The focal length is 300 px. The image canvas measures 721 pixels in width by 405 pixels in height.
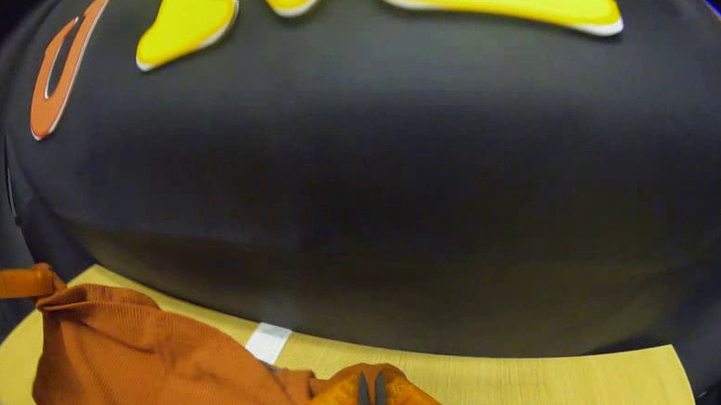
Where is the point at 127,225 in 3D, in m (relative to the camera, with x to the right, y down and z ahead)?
(-0.276, 0.019, 0.269)

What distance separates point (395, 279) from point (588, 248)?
5.93 inches

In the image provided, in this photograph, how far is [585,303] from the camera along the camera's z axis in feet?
0.607

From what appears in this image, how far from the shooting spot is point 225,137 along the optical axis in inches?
7.36

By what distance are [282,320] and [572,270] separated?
0.998 feet

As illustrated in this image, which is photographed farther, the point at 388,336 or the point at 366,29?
the point at 388,336

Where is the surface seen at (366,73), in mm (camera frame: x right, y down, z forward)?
(2, -83, 151)

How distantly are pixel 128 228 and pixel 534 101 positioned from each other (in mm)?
407

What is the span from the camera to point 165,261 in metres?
0.293

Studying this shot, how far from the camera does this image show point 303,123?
17.2 cm

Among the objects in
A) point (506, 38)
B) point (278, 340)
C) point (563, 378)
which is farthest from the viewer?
point (278, 340)

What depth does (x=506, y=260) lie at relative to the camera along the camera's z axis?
0.185 m

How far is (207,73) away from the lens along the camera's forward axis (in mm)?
171

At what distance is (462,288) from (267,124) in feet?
0.632

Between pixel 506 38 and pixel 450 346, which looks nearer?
pixel 506 38

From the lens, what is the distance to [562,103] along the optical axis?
5.07 inches

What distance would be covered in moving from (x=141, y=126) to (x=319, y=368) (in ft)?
1.099

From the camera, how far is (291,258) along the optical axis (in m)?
0.230

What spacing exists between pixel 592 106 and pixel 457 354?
0.991 feet

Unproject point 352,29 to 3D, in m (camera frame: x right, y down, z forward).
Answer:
(-0.006, -0.114, 0.142)

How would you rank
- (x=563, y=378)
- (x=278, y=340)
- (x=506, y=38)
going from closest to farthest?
(x=506, y=38), (x=563, y=378), (x=278, y=340)

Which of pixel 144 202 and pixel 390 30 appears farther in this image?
pixel 144 202

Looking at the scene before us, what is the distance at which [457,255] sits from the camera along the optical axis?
192 millimetres
